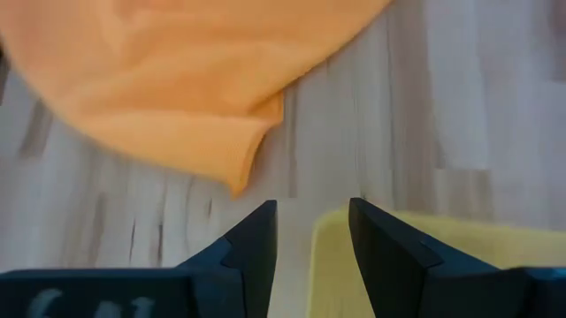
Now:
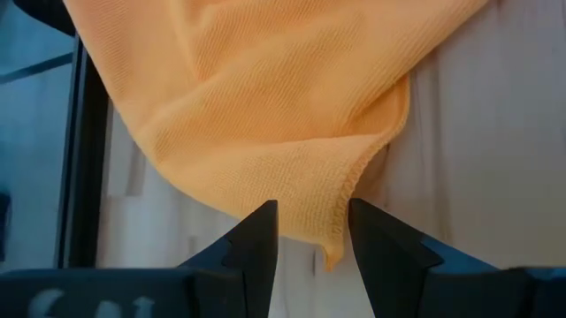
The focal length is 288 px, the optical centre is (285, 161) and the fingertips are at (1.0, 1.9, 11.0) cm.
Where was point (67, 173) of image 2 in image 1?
out of view
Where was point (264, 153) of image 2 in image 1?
[187, 120]
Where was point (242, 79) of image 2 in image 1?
[169, 72]
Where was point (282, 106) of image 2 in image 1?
[200, 94]
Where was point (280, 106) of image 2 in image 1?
[198, 93]
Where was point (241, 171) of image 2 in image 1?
[169, 131]
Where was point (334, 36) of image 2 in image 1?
[239, 62]
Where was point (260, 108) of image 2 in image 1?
[182, 92]
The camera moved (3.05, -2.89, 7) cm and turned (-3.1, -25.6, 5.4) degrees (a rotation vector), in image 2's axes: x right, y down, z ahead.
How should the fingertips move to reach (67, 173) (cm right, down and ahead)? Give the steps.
In image 1: out of view, so can't triangulate
Depth ≈ 22.5 cm
Right of the camera ≈ -17.3 cm
Down from the camera ≈ 0.9 cm
Offset = (right, down, depth) - fingertips = (-17.3, 0.9, 22.5) - (1.0, 1.9, 11.0) = (-18.3, -1.0, 11.5) cm
Would closing now pinch that exact spot? no
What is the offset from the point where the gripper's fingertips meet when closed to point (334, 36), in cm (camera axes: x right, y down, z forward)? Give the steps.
In image 1: (239, 62)
Lens distortion: small, but there's too little parallax to triangulate reliably
Depth ≈ 14.8 cm
Right of the camera = (x - centre x) · depth / focal length = (334 - 285) · 14.8 / 288 = 2.5 cm
Down from the camera = (y - centre y) · depth / focal length = (36 - 161) · 14.8 / 288 = -6.4 cm
Offset = (right, down, depth) - fingertips = (2.5, -6.4, 14.8) - (1.0, 1.9, 11.0) = (1.5, -8.3, 3.8) cm
Would closing now pinch that exact spot? no
